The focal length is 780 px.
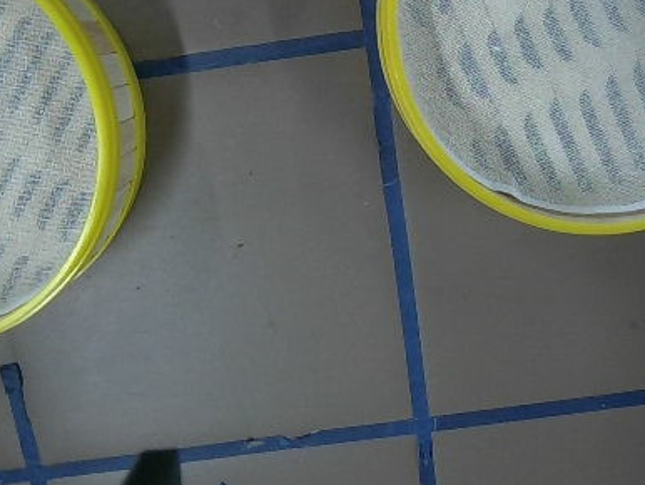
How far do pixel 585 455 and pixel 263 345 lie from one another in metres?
0.212

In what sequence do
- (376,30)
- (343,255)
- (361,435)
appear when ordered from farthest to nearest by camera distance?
1. (361,435)
2. (343,255)
3. (376,30)

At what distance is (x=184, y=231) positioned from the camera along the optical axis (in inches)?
18.22

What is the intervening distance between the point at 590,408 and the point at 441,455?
0.096 metres

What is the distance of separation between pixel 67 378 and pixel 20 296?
8.0 centimetres

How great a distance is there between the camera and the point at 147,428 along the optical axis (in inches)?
19.62

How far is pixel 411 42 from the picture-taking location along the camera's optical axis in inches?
15.50

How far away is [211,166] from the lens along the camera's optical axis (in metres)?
0.451

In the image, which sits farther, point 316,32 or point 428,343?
point 428,343

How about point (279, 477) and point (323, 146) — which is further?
point (279, 477)

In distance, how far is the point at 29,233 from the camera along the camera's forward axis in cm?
43.3

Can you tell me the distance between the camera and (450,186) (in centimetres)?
45.0

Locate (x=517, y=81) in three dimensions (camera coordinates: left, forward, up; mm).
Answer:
(-104, 406, 86)

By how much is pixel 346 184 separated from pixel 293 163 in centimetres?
3.4

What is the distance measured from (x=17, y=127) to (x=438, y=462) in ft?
1.041

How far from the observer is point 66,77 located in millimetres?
410

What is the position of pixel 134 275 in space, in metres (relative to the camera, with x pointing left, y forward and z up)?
(0.112, 0.471, -0.019)

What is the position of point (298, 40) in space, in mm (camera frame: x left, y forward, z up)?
(14, 430, 113)

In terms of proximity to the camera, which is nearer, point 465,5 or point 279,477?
point 465,5

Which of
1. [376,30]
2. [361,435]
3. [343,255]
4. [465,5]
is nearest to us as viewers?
[465,5]

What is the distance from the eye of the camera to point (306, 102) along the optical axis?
43.9 cm

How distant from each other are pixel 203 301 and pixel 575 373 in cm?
23.0

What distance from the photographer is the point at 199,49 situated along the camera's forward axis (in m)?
0.433
